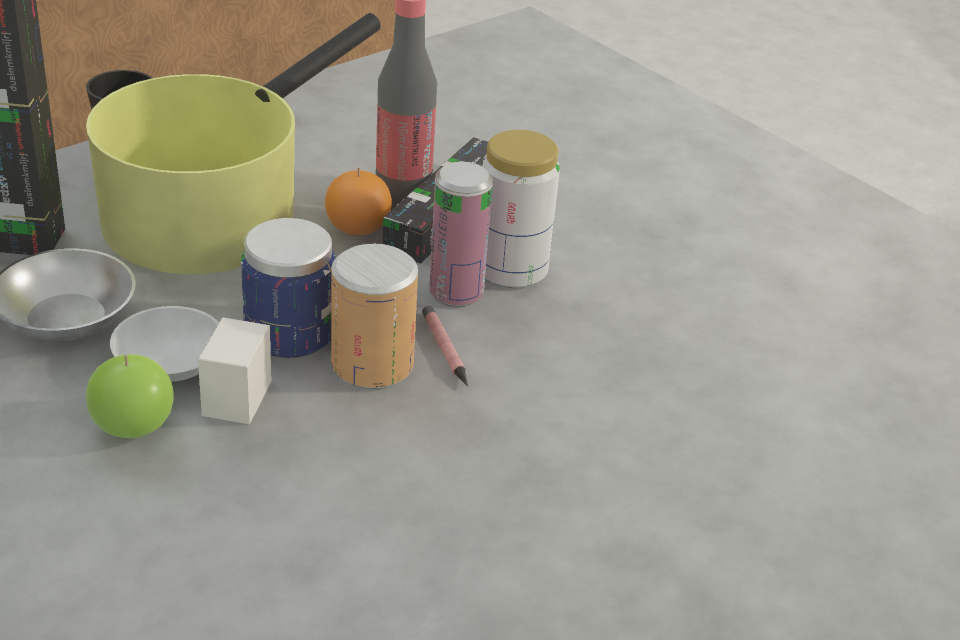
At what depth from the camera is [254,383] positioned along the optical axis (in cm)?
119.7

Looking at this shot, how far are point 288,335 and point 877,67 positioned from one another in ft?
9.149

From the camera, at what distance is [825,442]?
123.4 cm

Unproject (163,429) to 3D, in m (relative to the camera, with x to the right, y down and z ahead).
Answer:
(-0.266, 0.092, 1.192)

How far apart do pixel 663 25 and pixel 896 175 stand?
869mm

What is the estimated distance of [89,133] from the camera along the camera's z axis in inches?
53.27

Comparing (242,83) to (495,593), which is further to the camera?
(242,83)

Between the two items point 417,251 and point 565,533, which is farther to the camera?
point 417,251

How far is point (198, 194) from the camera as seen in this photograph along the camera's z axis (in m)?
1.322

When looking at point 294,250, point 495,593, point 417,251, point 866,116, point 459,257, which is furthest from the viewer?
point 866,116

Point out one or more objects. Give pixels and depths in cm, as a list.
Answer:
- bowl (166,338): 128.4 cm
- can (373,315): 120.0 cm

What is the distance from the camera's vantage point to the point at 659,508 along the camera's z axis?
3.785ft

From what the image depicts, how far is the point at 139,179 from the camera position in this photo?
4.319 ft

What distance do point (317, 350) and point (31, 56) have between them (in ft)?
1.215

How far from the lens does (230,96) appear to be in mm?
1473

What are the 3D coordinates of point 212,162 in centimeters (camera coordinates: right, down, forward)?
(-28.7, -16.9, 152.1)

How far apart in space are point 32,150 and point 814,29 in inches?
115.39

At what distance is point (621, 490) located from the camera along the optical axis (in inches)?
45.98
